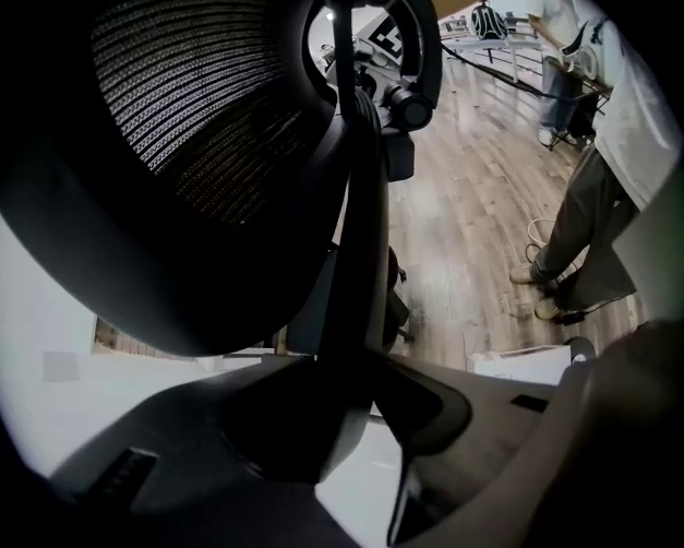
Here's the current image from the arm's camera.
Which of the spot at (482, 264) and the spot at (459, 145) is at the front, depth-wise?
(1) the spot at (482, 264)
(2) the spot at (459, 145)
(1) the spot at (482, 264)
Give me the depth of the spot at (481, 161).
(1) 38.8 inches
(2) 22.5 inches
(1) 38.8 inches
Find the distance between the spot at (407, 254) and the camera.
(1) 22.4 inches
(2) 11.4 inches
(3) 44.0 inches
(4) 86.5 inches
(3) 44.0 inches
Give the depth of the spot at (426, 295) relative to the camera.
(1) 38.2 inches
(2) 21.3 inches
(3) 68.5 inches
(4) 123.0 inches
(1) 38.2 inches
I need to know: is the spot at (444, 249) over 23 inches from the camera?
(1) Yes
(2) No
(1) Yes
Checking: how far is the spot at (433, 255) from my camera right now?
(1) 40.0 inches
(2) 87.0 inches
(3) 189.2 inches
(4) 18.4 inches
(1) 40.0 inches
